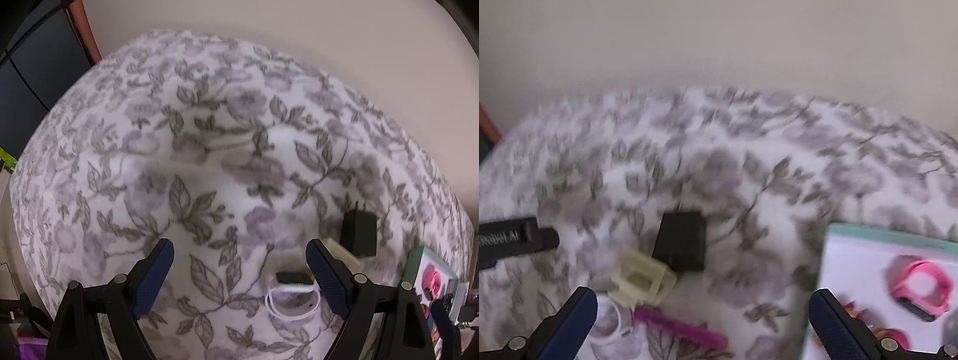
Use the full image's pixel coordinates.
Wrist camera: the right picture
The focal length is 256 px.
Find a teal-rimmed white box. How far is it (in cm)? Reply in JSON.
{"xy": [858, 254], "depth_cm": 19.4}
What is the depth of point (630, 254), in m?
0.220
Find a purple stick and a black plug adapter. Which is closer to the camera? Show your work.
Purple stick: at (680, 327), depth: about 18.6 cm
Black plug adapter: at (682, 239), depth: about 21.8 cm
Depths: 18.6 < 21.8
Closer to the camera: purple stick
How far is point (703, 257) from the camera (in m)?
0.224
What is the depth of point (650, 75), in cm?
45.4
